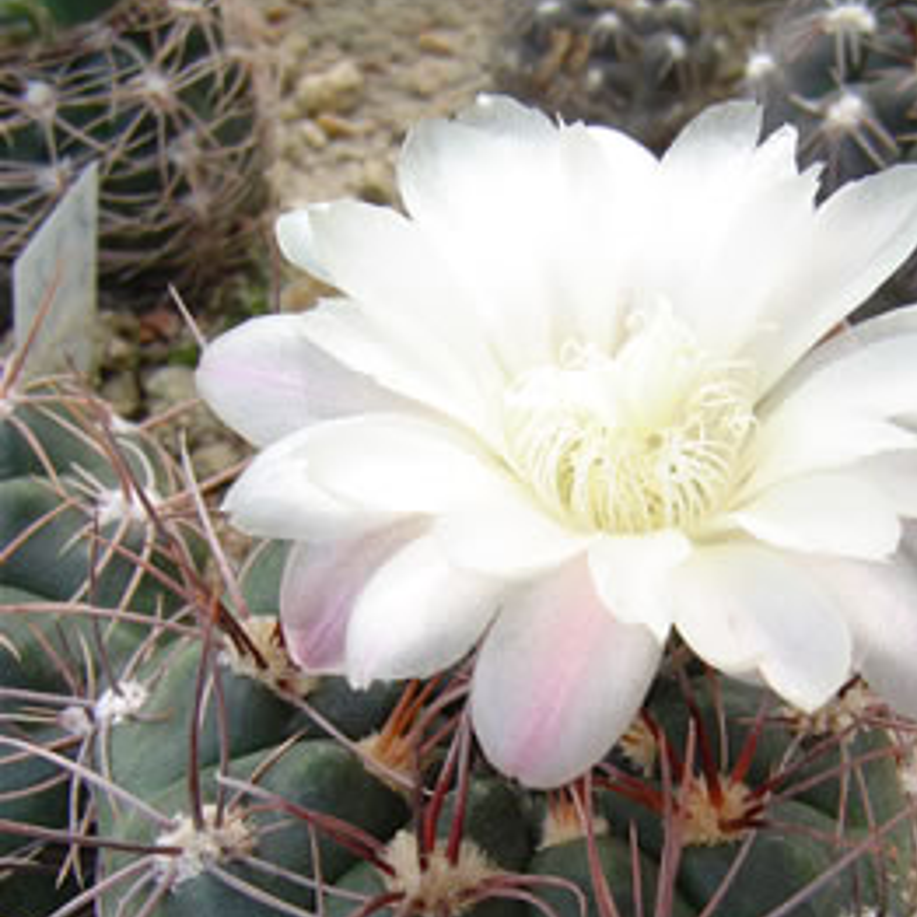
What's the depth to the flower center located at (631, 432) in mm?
about 227 mm
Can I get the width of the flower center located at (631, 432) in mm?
about 20 mm
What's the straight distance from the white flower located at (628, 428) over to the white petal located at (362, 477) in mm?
about 27 mm
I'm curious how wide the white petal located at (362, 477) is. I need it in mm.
about 8 mm
